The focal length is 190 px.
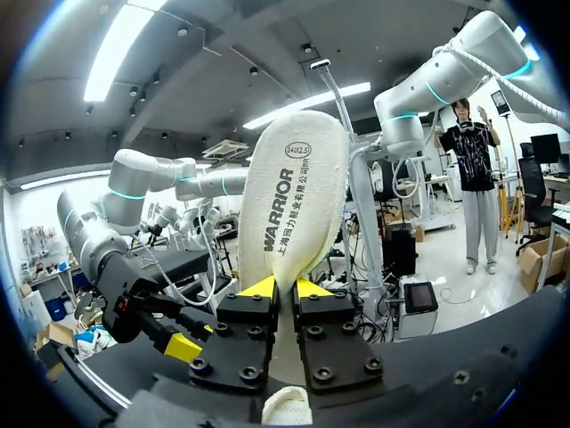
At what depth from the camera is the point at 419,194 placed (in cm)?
290.1

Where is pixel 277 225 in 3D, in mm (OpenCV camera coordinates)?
(-5, 9, 111)

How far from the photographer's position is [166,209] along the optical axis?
1.193m

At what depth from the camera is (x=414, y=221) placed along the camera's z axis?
2.850 metres

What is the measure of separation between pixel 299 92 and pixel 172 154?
3554 mm

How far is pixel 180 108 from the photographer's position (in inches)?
120.08

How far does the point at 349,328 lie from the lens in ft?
0.205

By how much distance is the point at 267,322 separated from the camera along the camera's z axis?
0.227 ft

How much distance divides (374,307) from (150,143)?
5.275m

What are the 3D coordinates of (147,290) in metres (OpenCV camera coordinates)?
(-0.176, 0.102, 0.174)

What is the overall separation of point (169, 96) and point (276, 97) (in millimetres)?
2300

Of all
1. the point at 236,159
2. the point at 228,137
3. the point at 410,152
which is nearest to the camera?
the point at 410,152

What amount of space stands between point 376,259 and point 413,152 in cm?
70.8

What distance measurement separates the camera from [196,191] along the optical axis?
543mm

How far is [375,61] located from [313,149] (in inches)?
158.18

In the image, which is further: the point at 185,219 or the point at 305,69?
the point at 305,69

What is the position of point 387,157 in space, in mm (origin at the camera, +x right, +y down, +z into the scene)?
(467, -241, 758)

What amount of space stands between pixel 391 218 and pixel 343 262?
1.410 m

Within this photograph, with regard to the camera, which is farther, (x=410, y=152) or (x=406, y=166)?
(x=406, y=166)

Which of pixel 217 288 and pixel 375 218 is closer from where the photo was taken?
pixel 375 218

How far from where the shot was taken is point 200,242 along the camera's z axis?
1.833 metres

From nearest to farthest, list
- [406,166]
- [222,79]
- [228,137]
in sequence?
[222,79] → [406,166] → [228,137]

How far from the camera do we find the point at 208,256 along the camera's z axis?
138.0 cm
